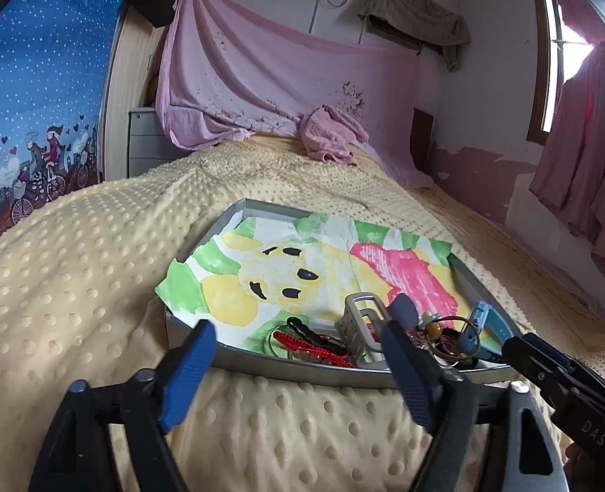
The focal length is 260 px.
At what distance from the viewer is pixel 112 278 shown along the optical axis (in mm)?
176

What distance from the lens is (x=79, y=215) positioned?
0.712ft

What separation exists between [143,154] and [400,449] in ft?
4.881

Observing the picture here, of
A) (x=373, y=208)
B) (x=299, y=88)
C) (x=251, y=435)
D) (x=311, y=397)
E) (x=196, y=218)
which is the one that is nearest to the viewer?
(x=251, y=435)

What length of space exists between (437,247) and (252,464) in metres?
0.392

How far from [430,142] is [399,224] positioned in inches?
58.93

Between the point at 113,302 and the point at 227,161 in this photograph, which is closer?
the point at 113,302

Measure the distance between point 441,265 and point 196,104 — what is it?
127.6cm

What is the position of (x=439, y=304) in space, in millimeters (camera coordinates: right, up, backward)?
(174, -73, -287)

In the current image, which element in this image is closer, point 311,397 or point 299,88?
point 311,397

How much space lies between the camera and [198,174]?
47.0cm

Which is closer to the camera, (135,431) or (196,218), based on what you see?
(135,431)

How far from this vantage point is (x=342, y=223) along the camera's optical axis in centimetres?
36.6

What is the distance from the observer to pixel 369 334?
169 mm

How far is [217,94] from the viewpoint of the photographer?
1.152 meters

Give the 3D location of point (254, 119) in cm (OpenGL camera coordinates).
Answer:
(-24.1, 64.3, -117.8)

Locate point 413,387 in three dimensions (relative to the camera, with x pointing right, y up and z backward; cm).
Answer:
(3.7, -4.7, -7.1)

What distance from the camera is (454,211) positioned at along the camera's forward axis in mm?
1098

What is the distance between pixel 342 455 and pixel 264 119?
4.418 ft

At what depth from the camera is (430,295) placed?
303mm

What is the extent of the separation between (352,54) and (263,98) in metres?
0.741

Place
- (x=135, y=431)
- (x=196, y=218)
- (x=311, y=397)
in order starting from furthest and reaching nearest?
(x=196, y=218)
(x=311, y=397)
(x=135, y=431)

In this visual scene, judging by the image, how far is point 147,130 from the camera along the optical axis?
1068mm
